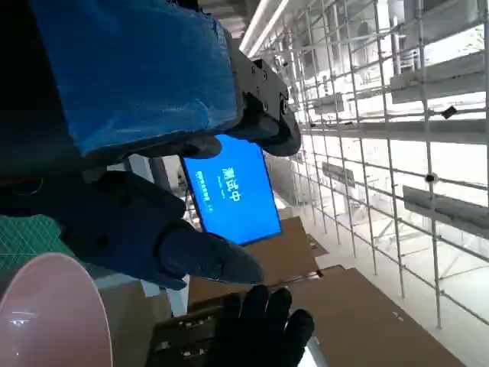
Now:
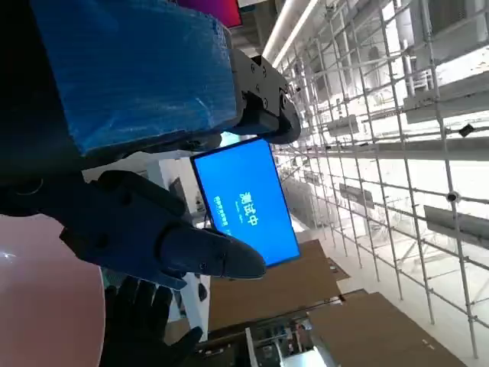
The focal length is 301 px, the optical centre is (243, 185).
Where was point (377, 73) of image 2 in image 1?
[365, 50]
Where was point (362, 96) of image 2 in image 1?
[349, 74]
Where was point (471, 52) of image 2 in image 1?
[460, 32]
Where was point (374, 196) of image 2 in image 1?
[356, 176]
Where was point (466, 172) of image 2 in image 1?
[446, 154]
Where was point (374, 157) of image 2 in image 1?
[358, 137]
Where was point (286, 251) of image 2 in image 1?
[267, 228]
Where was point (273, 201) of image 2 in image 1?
[256, 177]
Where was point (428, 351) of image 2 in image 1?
[397, 322]
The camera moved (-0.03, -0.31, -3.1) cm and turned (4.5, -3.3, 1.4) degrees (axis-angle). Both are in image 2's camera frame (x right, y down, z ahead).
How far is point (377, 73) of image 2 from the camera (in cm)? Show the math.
Match in image 1: (365, 50)
Lens distortion: small
With the camera's turn undone = (365, 50) rotated by (-4.5, 3.3, -1.4) degrees = (378, 71)
Shift in y = 71 - 73 = -2 px, too small to triangulate
Depth by eye ≈ 340.7 cm
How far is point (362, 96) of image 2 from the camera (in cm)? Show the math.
Match in image 1: (349, 74)
Lens distortion: small
With the camera's turn undone = (349, 74) rotated by (-4.5, 3.3, -1.4) degrees = (363, 95)
Shift in x = 363 - 362 = 1 px, too small to triangulate
Depth by eye ≈ 370.8 cm
